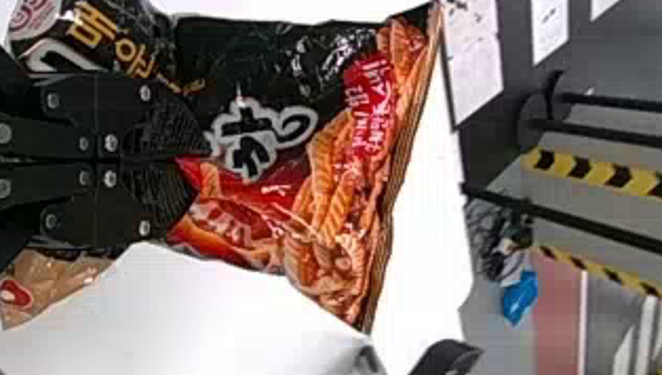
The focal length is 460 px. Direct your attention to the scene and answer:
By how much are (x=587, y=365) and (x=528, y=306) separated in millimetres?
2450

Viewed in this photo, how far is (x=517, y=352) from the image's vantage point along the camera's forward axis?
3212mm

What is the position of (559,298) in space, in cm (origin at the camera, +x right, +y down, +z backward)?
(180.1, 87.0, -358.9)

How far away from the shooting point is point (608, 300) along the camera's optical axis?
14.999 ft

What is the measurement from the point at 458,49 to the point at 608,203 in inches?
46.19

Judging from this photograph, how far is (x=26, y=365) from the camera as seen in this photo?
0.402 metres

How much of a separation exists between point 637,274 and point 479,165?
3.466 feet

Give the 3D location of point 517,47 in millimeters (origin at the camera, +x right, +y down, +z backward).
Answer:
(933, -703, -2217)

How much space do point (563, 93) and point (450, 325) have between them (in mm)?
2176

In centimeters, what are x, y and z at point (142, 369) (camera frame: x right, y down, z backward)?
(-19.0, 18.4, -47.6)

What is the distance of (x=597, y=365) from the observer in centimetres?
494.3

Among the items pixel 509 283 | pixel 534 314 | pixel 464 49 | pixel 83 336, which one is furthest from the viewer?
pixel 534 314

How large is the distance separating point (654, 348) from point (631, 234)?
721.5 cm

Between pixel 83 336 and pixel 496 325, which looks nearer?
pixel 83 336

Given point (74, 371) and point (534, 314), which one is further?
point (534, 314)

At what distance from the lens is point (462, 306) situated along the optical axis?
8.202 feet

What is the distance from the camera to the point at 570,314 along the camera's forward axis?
151.44 inches

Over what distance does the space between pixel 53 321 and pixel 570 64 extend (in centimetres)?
293.9

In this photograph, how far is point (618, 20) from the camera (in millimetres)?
3001

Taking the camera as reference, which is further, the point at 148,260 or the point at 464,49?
the point at 464,49

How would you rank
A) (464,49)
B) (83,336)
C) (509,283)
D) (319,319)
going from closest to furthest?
(83,336) → (319,319) → (464,49) → (509,283)

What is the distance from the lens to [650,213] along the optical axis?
215.5cm

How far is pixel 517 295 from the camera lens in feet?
9.107
